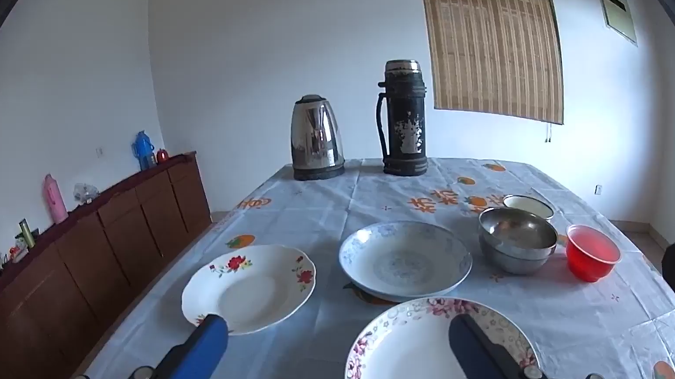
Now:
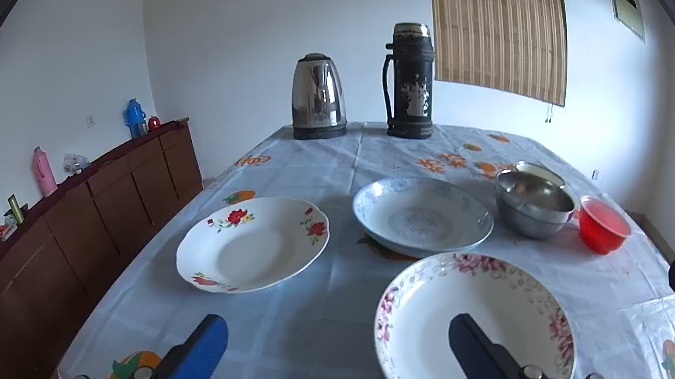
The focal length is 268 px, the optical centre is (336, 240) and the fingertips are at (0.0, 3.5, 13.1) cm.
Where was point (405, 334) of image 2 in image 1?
[377, 373]
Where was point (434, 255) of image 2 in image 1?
[408, 301]
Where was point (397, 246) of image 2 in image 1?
[376, 292]
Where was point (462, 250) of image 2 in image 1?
[436, 295]
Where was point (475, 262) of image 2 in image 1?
[449, 306]
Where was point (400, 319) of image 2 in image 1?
[372, 360]
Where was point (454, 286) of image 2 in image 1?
[427, 329]
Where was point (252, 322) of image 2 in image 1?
[247, 360]
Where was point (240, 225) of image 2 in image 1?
[239, 270]
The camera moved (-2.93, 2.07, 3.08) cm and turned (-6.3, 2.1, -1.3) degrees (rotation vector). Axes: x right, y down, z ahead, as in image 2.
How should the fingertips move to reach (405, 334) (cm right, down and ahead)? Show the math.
In image 1: (377, 373)
Lens distortion: large, but it has little effect on this depth
Without the rotation = (377, 373) rotated by (6.3, -2.1, 1.3) degrees = (363, 338)
Parallax in x = 363 - 405 = -42 px
Pixels from centre = 363 - 336 = 27 px
Depth = (focal length · move right - pixels from centre · move ahead) / parallax = (268 · (-2.93) - 27 · 3.08) / (-42) = (-785.24 - 83.16) / (-42) = -868.4 / (-42) = 20.7 cm
Right of the camera ≈ 5.7 cm
Down from the camera ≈ 7.8 cm
Offset = (right, down, depth) - fingertips = (5.7, 7.8, 20.7) - (0.0, 3.5, 13.1) = (5.7, 4.3, 7.6) cm
Between the fingers? no
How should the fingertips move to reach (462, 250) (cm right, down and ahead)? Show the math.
In image 1: (436, 295)
Lens distortion: too large to triangulate
Depth ≈ 24.8 cm
Right of the camera ≈ 12.6 cm
Down from the camera ≈ 1.1 cm
Offset = (right, down, depth) - fingertips = (12.6, 1.1, 24.8) - (0.0, 3.5, 13.1) = (12.6, -2.4, 11.7) cm
Between the fingers? no
